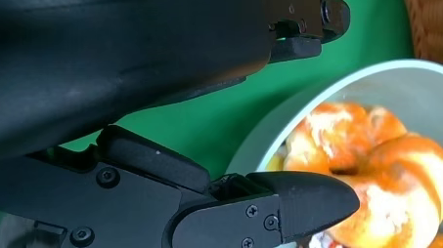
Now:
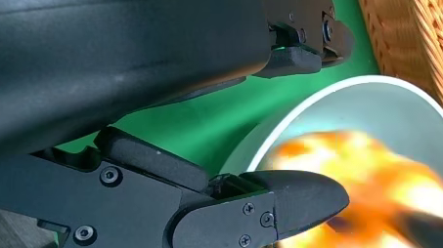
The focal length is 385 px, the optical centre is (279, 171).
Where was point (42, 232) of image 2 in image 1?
hidden
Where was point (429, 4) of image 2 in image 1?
out of view
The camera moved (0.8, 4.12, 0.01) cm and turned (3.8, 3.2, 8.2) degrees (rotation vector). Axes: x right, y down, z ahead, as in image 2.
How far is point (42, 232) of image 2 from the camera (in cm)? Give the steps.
In image 1: hidden, so can't triangulate
Depth by eye: about 81.7 cm
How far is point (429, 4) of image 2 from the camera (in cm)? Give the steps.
In image 1: out of view, so can't triangulate
Depth by eye: about 24.5 cm
